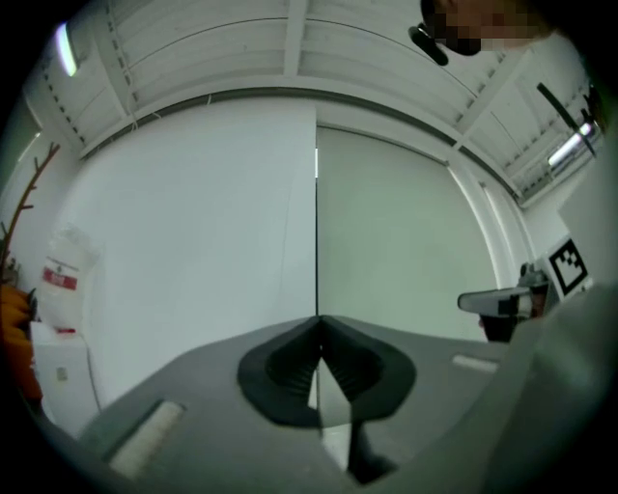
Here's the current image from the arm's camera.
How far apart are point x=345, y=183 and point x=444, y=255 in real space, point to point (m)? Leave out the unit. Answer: 0.818
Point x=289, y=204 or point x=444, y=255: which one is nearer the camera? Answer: point x=289, y=204
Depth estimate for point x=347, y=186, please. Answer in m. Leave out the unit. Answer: 0.856
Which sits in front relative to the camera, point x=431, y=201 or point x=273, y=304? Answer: point x=273, y=304
